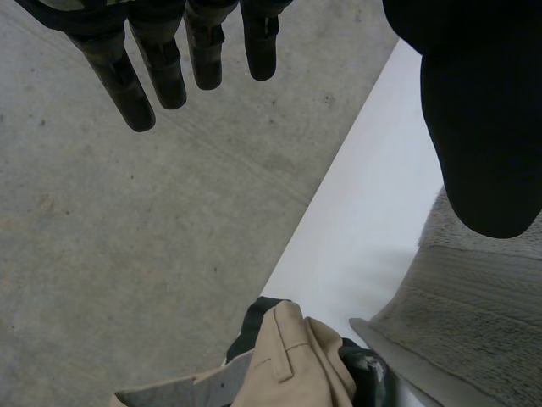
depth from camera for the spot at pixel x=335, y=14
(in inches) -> 28 inches
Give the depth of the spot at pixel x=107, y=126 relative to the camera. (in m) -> 0.59 metres
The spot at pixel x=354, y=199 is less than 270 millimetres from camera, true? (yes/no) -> no
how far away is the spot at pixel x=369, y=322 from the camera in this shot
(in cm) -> 30 centimetres
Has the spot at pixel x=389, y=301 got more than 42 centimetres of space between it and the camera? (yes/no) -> no
